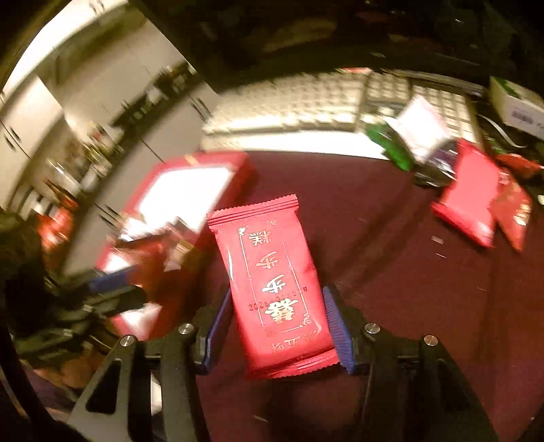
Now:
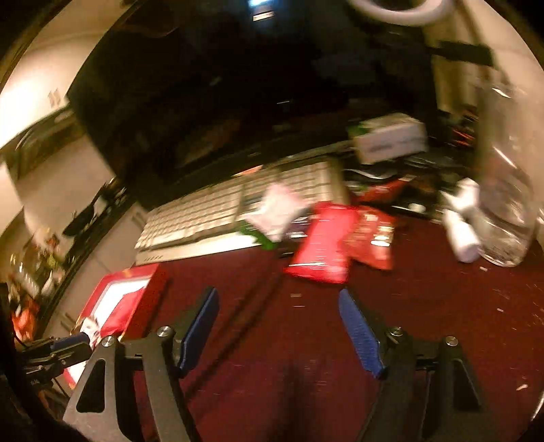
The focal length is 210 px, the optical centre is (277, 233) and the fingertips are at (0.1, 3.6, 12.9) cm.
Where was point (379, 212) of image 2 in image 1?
[520, 186]
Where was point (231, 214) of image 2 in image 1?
[352, 112]
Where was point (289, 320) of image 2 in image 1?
[431, 270]
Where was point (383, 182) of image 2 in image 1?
[516, 151]
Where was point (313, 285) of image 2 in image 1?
[455, 235]
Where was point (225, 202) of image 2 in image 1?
[339, 95]
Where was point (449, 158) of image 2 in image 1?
out of view
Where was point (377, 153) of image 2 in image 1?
[518, 121]
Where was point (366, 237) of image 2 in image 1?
[511, 208]
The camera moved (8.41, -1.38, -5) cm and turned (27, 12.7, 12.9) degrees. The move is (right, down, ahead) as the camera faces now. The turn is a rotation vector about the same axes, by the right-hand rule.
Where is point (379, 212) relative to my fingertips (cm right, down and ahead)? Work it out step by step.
In image 1: (520, 186)
Lens distortion: too large to triangulate
Estimated depth ≈ 20.3 cm
Right of the camera ≈ 10.8 cm
Down from the camera ≈ -2.2 cm
Offset = (right, down, depth) − fingertips = (10.8, -2.2, 20.3) − (0.1, 3.6, 12.9) = (10.7, -5.8, 7.4) cm
Between the fingers? no
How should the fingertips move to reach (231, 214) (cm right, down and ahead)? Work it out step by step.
In image 1: (352, 112)
Lens distortion: too large to triangulate
Estimated depth ≈ 31.6 cm
Right of the camera = (x − centre x) × depth / focal length = (231 − 277) × 31.6 / 210 = -6.9 cm
Down from the camera = (y − centre y) × depth / focal length = (214 − 233) × 31.6 / 210 = -2.9 cm
Offset = (right, down, depth) − fingertips = (-6.9, -2.9, 31.6) − (0.1, 3.6, 12.9) = (-7.0, -6.5, 18.7) cm
Between the fingers? no
